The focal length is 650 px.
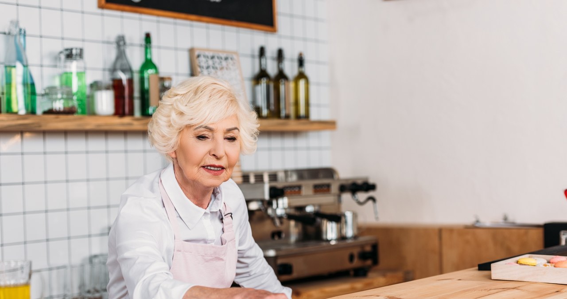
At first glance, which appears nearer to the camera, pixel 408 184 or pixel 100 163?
pixel 100 163

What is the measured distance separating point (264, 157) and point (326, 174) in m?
0.33

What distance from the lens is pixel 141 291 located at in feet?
4.62

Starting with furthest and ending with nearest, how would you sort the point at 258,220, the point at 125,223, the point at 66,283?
the point at 258,220
the point at 66,283
the point at 125,223

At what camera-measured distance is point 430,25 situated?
3.23 meters

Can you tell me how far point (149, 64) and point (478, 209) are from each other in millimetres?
1644

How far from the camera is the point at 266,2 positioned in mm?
3418

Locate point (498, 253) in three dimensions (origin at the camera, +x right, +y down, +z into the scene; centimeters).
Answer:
(95, 46, 290)

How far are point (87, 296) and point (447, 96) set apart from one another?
6.14 feet

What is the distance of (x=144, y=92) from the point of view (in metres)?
2.83

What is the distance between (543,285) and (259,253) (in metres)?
0.85

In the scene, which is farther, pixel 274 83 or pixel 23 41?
pixel 274 83

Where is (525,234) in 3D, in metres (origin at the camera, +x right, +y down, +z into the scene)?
(1.04, 0.36, 2.81)

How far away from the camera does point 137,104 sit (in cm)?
289

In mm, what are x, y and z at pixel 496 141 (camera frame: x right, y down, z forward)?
(975, -35, 2996)

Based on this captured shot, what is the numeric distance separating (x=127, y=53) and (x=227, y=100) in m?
1.32

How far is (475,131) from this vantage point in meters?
3.07

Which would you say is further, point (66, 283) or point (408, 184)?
point (408, 184)

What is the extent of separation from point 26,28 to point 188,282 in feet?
4.62

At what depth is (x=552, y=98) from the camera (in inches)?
110

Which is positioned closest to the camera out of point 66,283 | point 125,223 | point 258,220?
point 125,223

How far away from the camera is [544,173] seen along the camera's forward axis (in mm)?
2840

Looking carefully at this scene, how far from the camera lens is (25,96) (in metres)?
2.48
